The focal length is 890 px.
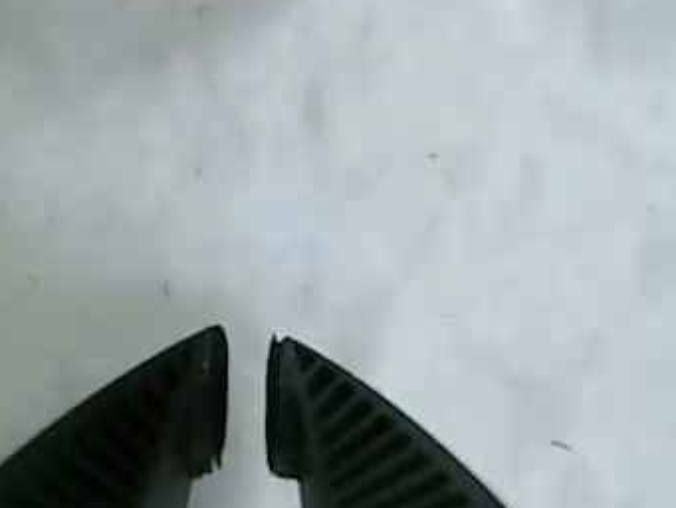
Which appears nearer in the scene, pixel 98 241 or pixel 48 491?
pixel 48 491

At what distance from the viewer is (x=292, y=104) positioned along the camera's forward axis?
154 millimetres

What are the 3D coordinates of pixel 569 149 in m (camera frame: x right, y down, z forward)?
(0.040, -0.018, 0.158)

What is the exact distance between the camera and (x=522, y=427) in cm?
15.3

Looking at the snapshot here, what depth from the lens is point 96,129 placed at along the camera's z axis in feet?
0.493

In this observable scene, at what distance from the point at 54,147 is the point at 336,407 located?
0.067 meters

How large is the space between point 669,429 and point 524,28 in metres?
0.073

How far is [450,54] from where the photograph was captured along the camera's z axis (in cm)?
15.8

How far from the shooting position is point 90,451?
0.107 meters

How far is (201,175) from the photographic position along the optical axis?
0.497 ft

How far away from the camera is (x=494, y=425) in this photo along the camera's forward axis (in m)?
0.153

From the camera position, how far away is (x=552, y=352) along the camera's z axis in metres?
0.155

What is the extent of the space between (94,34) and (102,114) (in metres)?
0.014

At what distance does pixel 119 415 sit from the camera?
0.378ft

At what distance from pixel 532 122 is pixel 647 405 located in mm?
52

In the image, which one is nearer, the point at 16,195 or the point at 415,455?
the point at 415,455

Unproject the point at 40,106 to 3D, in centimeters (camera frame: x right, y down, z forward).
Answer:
(-5.0, -2.5, 15.0)

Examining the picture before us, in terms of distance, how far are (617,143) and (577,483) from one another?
0.059 metres

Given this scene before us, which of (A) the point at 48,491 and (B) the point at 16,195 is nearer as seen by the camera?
(A) the point at 48,491

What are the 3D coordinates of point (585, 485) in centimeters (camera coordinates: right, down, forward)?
(4.2, 3.9, 15.3)

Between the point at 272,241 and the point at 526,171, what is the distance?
1.80 inches
